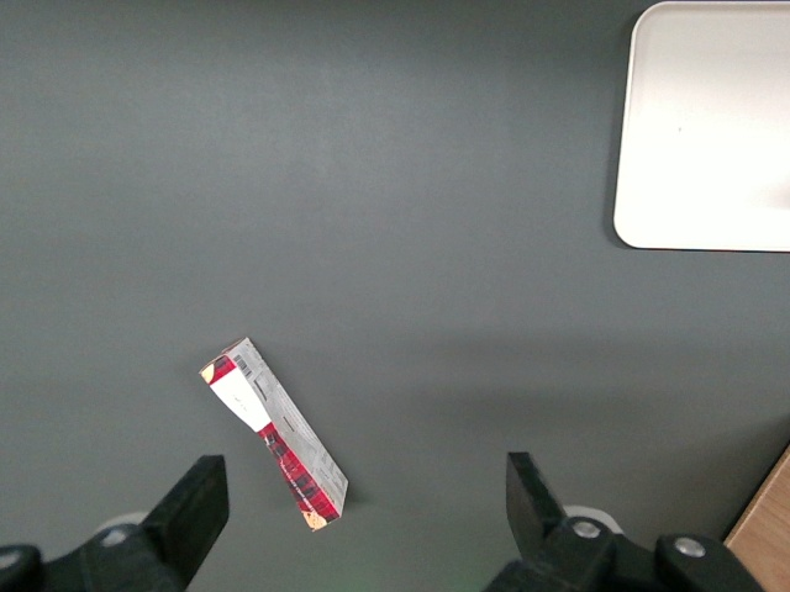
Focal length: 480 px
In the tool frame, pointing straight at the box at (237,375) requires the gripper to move down.
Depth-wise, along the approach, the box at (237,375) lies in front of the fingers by 36.6cm.
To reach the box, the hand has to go left.
